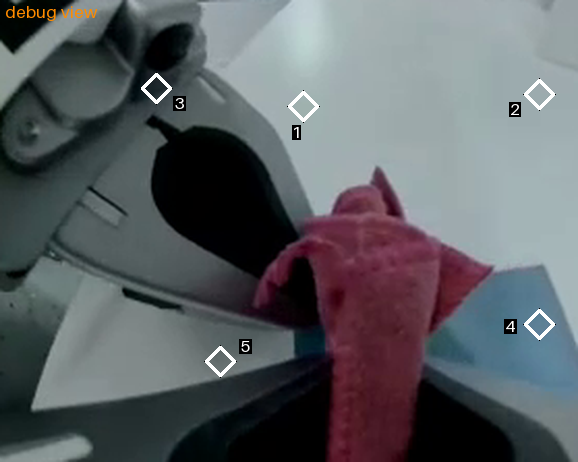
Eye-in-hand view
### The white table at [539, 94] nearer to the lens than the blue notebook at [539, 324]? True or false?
False.

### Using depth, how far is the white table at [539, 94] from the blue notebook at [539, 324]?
The distance from the white table at [539, 94] to the blue notebook at [539, 324] is 26.8 centimetres.

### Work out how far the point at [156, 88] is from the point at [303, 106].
The 3D distance between the point at [156, 88] and the point at [303, 106] comes to 16.5 centimetres.

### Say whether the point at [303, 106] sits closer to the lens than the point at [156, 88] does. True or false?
False.

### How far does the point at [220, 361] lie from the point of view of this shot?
The estimated depth of the point at [220, 361] from the camera is 14.8 centimetres.

